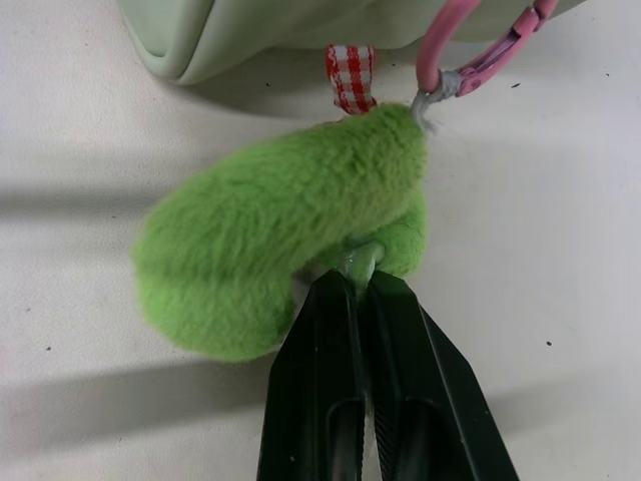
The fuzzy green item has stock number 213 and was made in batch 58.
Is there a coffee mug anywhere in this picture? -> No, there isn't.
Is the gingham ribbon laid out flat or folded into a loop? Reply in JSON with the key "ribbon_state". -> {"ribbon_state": "folded into a loop"}
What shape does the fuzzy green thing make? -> A curved, curled tube
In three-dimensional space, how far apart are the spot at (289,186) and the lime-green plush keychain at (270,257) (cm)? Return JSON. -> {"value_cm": 1.3}
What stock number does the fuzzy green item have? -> Its stock number is 213.
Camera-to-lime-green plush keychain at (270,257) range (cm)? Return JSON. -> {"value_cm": 7.2}
